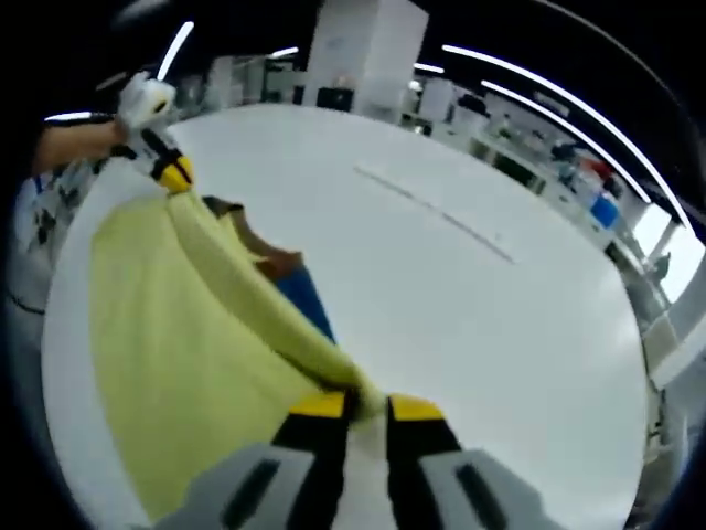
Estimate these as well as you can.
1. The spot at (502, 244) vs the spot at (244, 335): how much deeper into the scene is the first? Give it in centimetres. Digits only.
15.8
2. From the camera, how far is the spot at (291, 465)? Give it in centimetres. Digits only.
5.0
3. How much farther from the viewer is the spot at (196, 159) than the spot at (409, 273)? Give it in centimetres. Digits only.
13.3
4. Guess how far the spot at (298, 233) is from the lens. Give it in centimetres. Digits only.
21.9
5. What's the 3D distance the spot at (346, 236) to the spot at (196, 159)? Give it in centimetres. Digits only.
40.6
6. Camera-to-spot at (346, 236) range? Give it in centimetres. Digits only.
22.7
